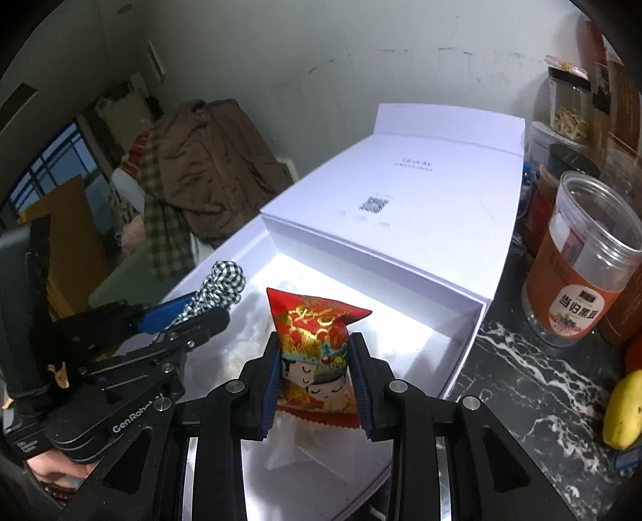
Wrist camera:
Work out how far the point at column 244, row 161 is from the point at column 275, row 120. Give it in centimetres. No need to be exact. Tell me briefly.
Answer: It comes to 16 cm.
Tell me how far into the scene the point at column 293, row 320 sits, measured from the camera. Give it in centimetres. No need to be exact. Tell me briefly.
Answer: About 11 cm.
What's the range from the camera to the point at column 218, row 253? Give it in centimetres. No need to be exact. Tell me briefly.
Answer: Its depth is about 23 cm.
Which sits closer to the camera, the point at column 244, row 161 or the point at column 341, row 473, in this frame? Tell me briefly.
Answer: The point at column 341, row 473 is in front.
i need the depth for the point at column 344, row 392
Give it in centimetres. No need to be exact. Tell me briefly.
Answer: Looks like 11 cm.
